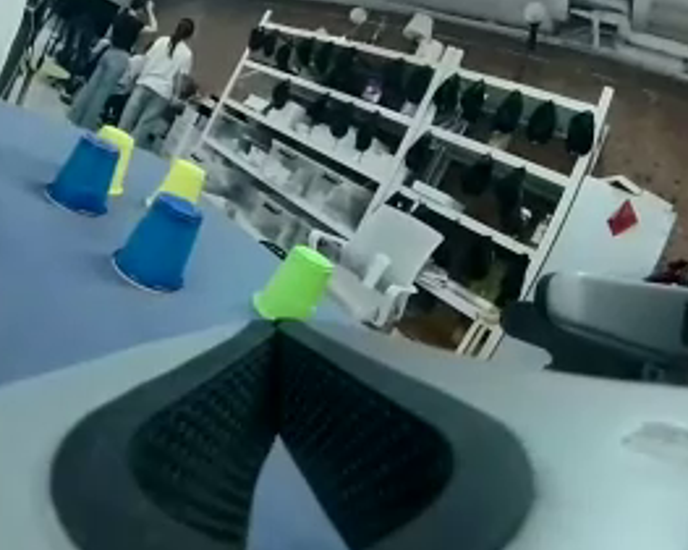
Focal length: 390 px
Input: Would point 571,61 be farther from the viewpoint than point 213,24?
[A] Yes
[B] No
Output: [B] No
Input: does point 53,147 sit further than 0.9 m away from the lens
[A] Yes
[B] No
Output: [B] No
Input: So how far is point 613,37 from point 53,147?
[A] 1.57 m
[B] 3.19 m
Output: [B] 3.19 m
